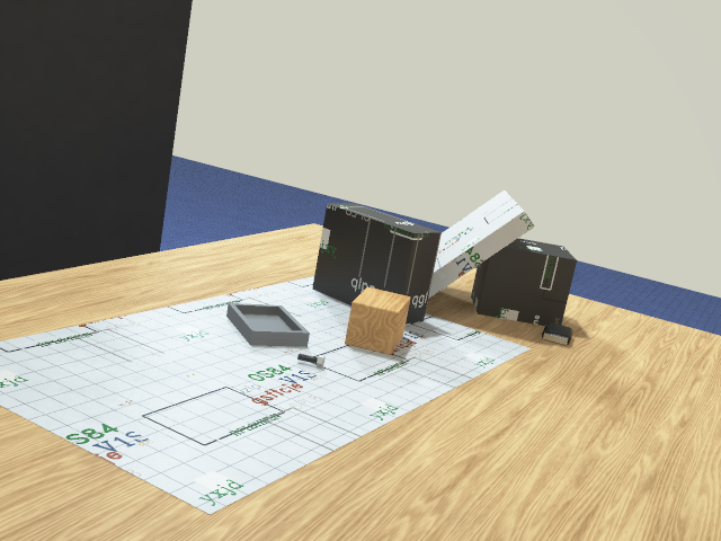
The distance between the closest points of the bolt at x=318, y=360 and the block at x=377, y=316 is 6.8 centimeters.
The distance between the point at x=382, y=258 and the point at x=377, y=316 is 12.0 centimeters.
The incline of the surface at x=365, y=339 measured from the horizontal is 90 degrees.
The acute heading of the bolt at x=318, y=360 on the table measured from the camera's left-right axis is 10 degrees.
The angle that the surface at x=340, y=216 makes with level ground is 90 degrees.
